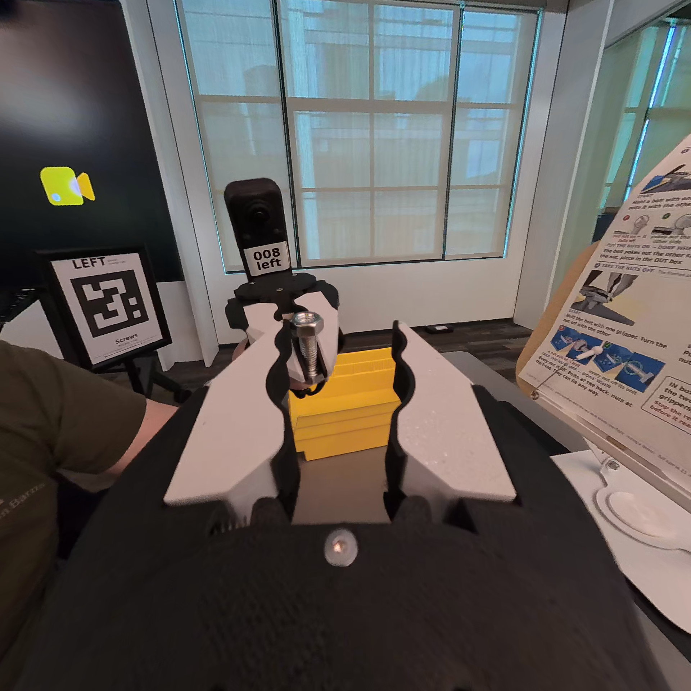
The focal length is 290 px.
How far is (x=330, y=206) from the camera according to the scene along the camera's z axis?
109.49 inches

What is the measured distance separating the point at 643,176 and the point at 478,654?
487.7 centimetres

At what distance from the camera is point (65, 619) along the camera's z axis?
0.04m

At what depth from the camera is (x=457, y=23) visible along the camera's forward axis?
2464 mm

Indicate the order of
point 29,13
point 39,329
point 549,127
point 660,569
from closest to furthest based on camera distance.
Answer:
point 660,569 < point 29,13 < point 39,329 < point 549,127

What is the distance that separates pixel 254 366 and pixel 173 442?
0.111ft

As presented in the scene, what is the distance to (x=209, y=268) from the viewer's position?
271.2 cm

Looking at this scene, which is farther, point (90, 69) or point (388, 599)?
point (90, 69)

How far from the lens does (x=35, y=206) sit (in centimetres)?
116.5

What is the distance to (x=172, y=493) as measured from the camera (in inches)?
2.46

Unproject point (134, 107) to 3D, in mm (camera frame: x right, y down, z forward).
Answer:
(-817, -919, 1120)

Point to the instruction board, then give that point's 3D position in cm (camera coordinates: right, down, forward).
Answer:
[617, 329], at (31.5, -1.9, 33.6)

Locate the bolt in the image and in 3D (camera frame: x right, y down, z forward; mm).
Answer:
(308,346), at (-20, 0, 161)

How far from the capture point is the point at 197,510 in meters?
0.06

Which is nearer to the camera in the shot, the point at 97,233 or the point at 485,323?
the point at 97,233

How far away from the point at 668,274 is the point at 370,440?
1.406 feet

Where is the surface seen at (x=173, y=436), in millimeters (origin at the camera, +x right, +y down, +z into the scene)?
(-45, 24, 75)

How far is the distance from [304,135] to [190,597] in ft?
10.37

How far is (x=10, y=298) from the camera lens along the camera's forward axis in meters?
1.29

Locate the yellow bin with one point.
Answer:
[344, 407]
